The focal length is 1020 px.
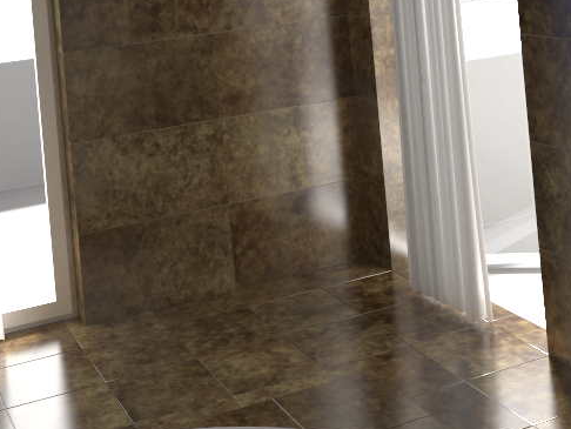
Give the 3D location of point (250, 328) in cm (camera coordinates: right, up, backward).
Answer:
(-13, -41, -409)

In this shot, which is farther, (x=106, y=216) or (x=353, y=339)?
(x=106, y=216)

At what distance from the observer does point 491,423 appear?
329cm

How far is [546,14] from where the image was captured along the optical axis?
10.6 ft

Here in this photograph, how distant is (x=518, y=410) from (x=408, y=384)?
14.6 inches

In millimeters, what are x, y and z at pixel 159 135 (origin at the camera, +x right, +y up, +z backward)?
(-511, 309, -4196)

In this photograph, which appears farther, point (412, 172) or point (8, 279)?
point (8, 279)

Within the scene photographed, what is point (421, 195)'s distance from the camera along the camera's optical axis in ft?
13.4

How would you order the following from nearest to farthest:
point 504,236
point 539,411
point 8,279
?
point 539,411 → point 504,236 → point 8,279

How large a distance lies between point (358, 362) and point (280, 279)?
2.94 feet

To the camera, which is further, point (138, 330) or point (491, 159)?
point (491, 159)

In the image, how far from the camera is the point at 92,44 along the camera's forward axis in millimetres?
3989

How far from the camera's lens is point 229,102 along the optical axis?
429 cm

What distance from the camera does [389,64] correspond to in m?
4.35

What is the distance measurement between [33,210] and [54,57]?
2124 millimetres

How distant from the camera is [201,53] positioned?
419 cm

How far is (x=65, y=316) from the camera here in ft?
14.2

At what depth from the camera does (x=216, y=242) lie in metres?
4.41

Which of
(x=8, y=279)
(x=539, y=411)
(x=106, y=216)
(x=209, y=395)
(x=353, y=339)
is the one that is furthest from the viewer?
(x=8, y=279)

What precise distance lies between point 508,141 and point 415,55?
0.71m

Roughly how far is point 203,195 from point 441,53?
1188 millimetres

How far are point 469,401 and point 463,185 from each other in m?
0.75

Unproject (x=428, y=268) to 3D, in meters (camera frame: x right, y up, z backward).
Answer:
(0.55, -0.19, -4.17)
